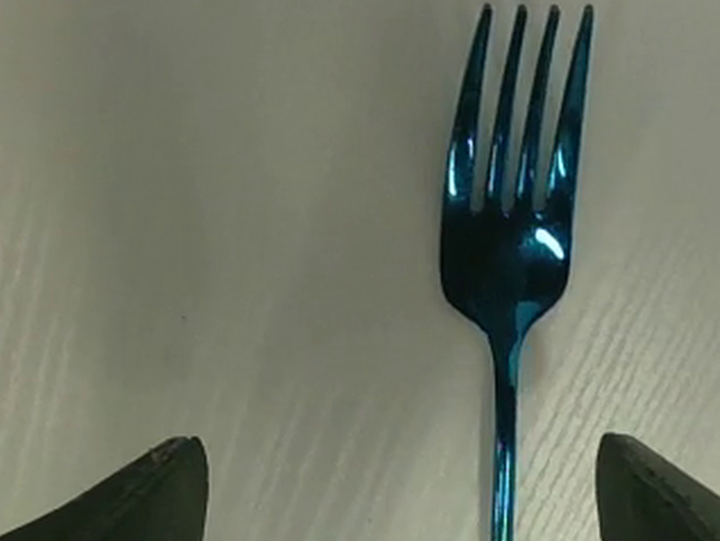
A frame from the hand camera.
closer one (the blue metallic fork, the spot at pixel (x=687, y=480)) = The spot at pixel (x=687, y=480)
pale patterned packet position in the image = Not in frame
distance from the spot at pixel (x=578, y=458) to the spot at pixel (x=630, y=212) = 4.9 centimetres
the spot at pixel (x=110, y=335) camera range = 16.2 centimetres
